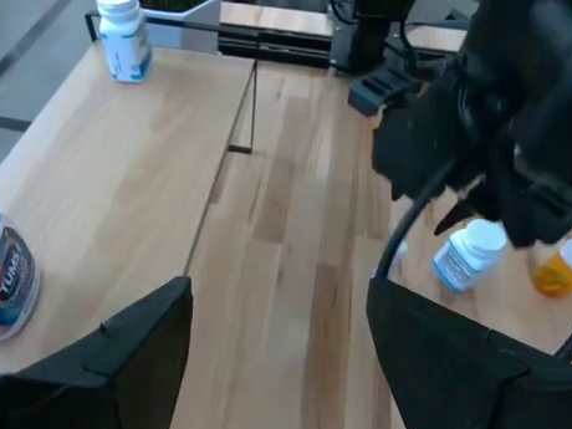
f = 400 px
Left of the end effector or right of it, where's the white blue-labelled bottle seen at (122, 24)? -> Should be left.
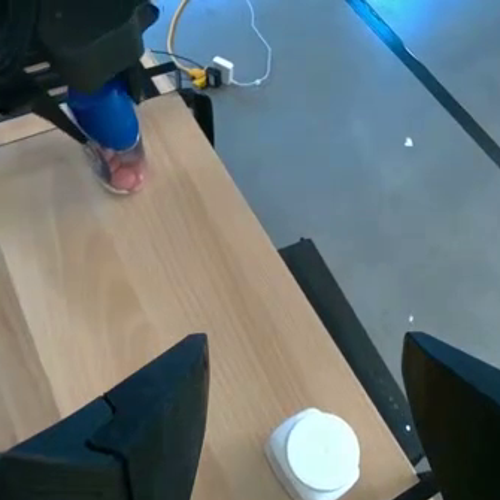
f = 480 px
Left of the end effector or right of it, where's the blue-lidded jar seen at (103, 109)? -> Should be left.
